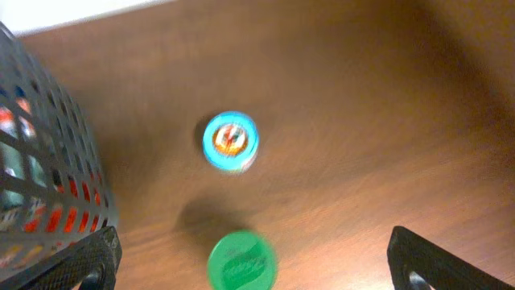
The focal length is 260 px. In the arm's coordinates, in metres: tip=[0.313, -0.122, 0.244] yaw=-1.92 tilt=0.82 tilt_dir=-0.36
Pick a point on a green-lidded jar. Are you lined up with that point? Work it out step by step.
Green-lidded jar: at (242, 263)
Where the gripper would land, going straight down: (253, 247)
Error right in the picture ≈ -0.010 m
Error up in the picture ≈ -0.013 m
Picture right, in the arm's axes = (cos(yaw), sin(yaw)) = (cos(-1.92), sin(-1.92)) = (-0.342, -0.940)
Picture up, in the arm's axes = (-sin(yaw), cos(yaw)) = (0.940, -0.342)
Move = error right · picture right + error up · picture up = -0.010 · (-0.342, -0.940) + (-0.013) · (0.940, -0.342) = (-0.009, 0.014) m
Goal = tip + move = (0.313, -0.122) + (-0.009, 0.014) = (0.304, -0.108) m
Distance to move = √((-0.009)² + 0.014²) = 0.017 m
Lined up (within 0.02 m)? 0.017 < 0.02, so yes
